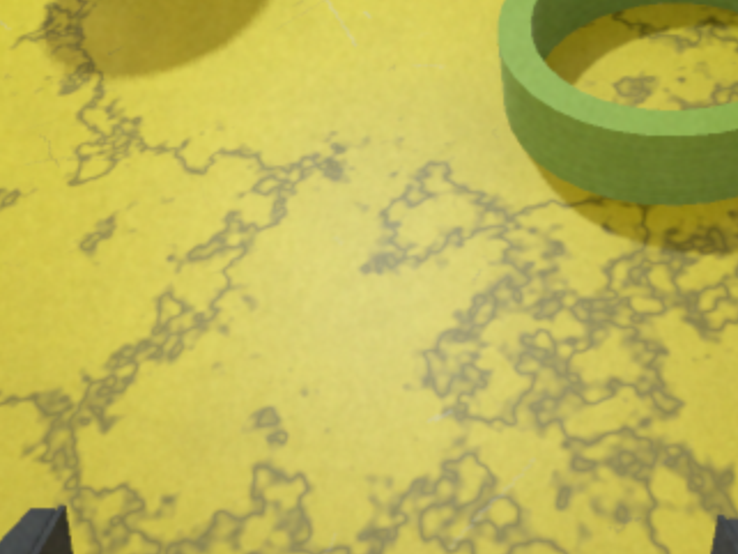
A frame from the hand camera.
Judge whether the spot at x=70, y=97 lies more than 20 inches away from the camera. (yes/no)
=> No
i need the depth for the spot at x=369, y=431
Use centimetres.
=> 21.6 centimetres
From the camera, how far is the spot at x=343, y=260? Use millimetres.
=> 250 millimetres
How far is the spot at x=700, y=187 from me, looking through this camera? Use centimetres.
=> 23.5 centimetres
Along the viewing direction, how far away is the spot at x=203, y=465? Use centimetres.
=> 21.8 centimetres
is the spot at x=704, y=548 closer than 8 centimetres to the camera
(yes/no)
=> No
